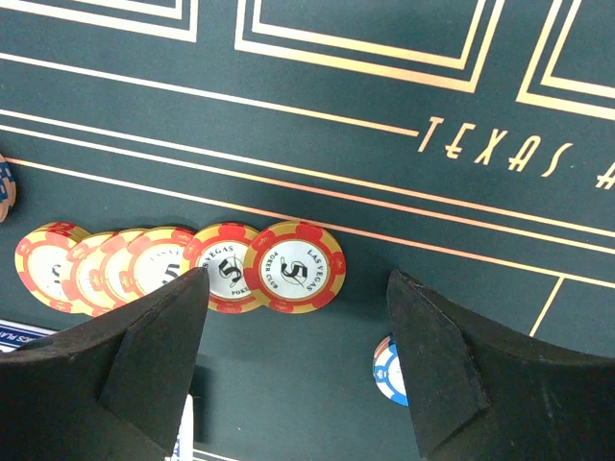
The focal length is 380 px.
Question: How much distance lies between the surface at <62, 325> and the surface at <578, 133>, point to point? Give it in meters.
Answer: The distance separating the surface at <62, 325> and the surface at <578, 133> is roughly 0.230 m.

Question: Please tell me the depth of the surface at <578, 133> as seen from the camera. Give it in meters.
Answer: From the lens, the surface at <578, 133> is about 0.120 m away.

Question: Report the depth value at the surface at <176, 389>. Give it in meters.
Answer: Measured from the camera, the surface at <176, 389> is 0.112 m away.

